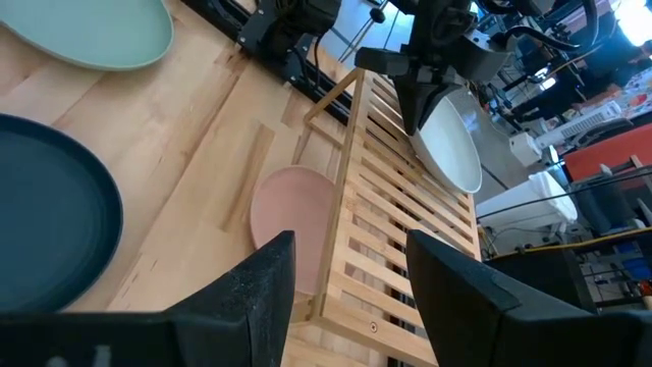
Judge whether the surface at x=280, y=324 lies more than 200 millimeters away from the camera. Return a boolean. False
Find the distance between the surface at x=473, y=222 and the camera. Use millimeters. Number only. 499
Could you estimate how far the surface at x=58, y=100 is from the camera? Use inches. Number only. 14.3
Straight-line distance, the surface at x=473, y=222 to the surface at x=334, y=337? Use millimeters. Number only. 265
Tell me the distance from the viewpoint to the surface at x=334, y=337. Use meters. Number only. 0.463
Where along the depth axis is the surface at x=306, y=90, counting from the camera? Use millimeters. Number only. 640
